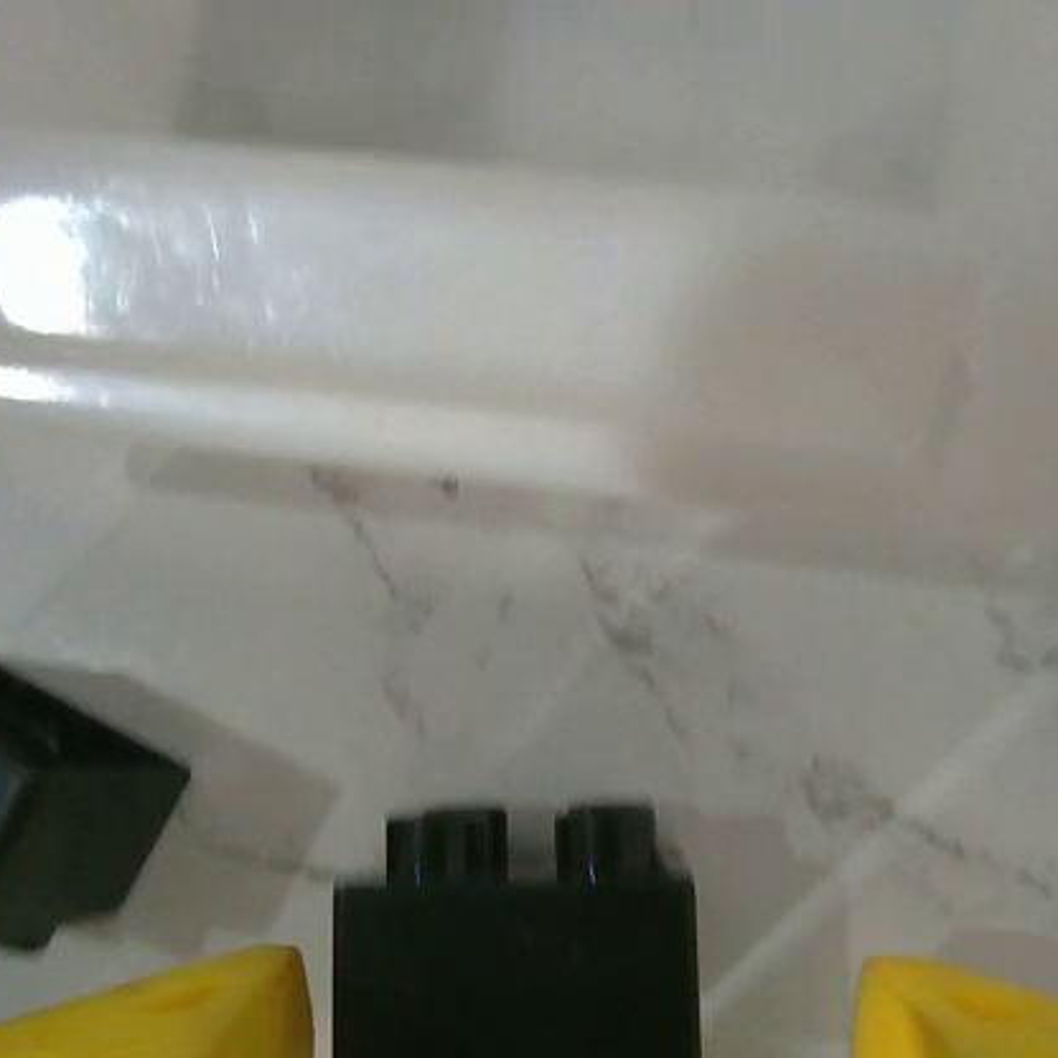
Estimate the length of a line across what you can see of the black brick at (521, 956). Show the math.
True size ≈ 3.1 cm
Edge pixels: (334, 956), (698, 956)
Size in pixels = 698 - 334 = 364 px
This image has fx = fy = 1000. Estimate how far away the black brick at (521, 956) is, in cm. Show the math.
Depth = focal length × true size / size in pixels = 1000 × 3.1 / 364 = 8.5 cm
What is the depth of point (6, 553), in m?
0.126
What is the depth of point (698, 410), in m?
0.090
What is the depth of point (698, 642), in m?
0.119
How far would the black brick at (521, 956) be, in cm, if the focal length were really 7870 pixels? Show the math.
Depth = focal length × true size / size in pixels = 7870 × 3.1 / 364 = 67.0 cm
